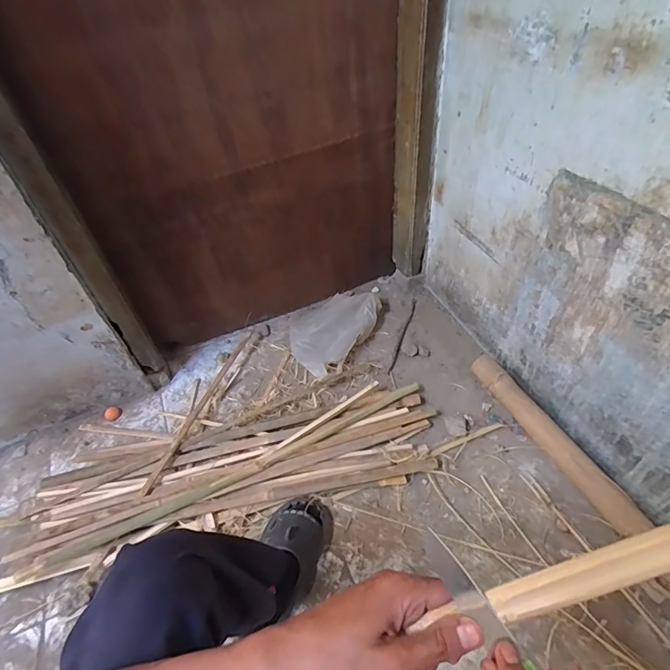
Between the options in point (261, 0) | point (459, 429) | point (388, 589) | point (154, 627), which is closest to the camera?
point (388, 589)

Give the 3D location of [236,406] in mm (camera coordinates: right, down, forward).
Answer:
(-279, 202, 1226)

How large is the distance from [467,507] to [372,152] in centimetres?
95.4

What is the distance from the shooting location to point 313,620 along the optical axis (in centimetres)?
30.2

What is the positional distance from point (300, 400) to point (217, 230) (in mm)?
521

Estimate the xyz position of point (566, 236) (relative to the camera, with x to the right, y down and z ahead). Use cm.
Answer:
(45.5, -19.3, 84.7)

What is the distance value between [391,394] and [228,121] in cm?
78.5

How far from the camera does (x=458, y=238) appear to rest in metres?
1.209

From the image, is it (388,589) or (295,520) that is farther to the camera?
(295,520)

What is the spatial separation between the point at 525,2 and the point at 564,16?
0.095 meters

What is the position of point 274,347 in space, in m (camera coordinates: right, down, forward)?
(-0.187, 0.038, 1.330)

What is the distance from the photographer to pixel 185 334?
1.354 meters

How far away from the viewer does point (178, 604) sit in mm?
392

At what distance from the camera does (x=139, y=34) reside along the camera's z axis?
34.07 inches

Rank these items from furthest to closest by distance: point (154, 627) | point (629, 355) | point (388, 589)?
point (629, 355) > point (154, 627) > point (388, 589)

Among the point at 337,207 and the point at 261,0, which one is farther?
the point at 337,207

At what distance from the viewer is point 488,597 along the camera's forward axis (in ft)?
0.984

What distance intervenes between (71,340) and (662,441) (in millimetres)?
1328

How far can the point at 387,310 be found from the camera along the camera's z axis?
1.435m

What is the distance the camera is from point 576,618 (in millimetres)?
806

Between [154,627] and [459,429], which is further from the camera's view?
[459,429]

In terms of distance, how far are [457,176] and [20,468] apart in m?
1.437

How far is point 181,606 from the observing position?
1.288ft
